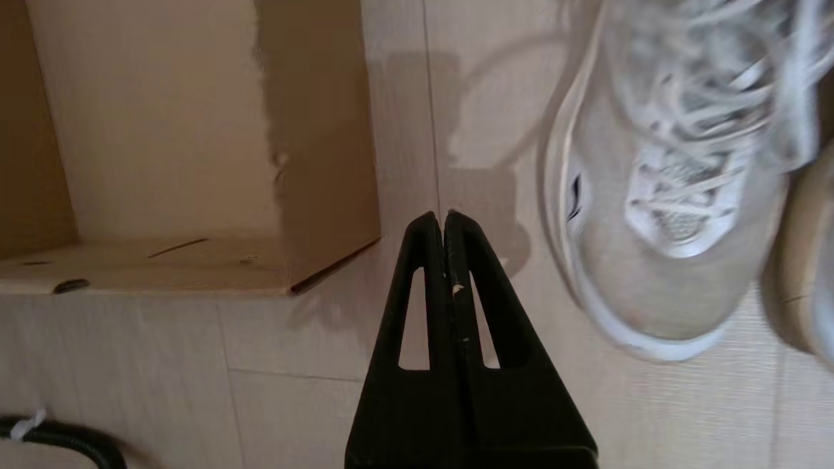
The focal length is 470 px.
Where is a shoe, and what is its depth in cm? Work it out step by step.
Location: (685, 130)
Endpoints: (564, 100), (785, 188)
Size in pixels = sqrt((785 - 564)**2 + (188 - 100)**2) = 238 px
Physical size ~ 11.9 cm
Distance = focal length * physical size / size in pixels = 470 * 11.9 / 238 = 23.5 cm
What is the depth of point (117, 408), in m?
0.483
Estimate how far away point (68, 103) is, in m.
0.406
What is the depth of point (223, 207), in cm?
38.7
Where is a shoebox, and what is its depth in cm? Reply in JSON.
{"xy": [156, 137], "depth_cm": 39.0}
